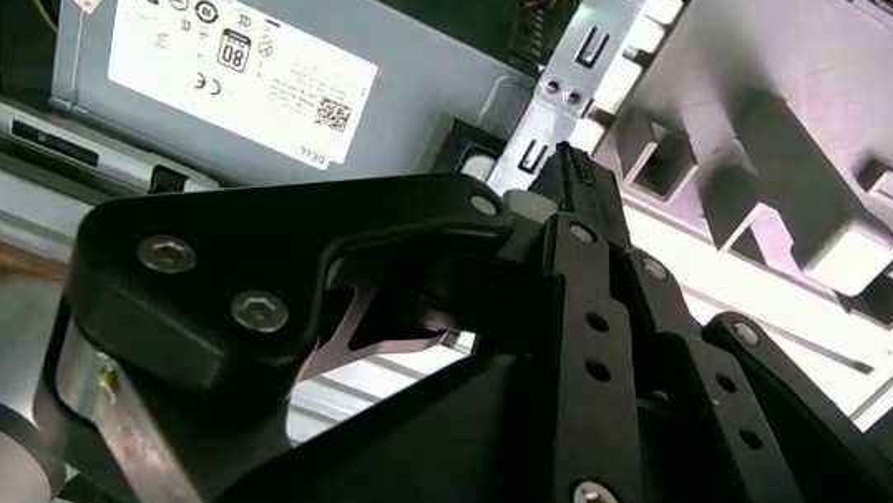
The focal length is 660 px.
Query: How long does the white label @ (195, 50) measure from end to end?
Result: 7.7 centimetres
